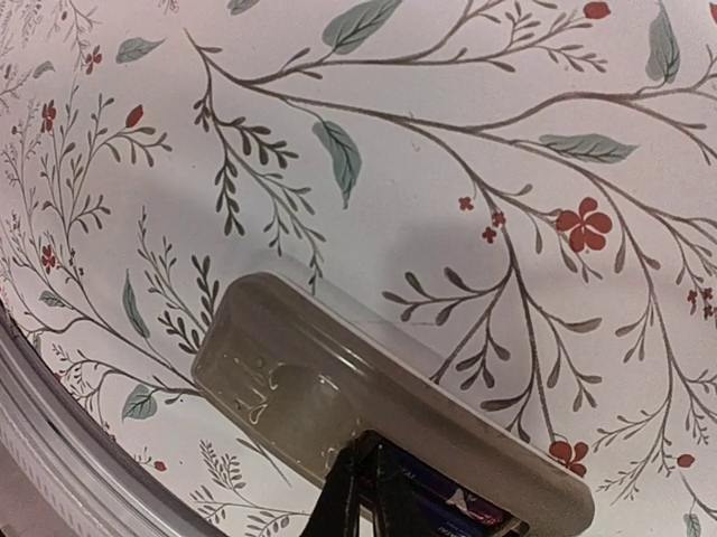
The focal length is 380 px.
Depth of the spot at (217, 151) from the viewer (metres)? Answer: around 0.12 m
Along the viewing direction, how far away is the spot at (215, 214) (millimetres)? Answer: around 121 mm
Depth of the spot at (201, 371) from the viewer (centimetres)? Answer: around 11 cm
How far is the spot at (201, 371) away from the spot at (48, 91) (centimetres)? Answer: around 18 cm
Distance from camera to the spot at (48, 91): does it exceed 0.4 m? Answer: no
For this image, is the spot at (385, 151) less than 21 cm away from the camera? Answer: yes
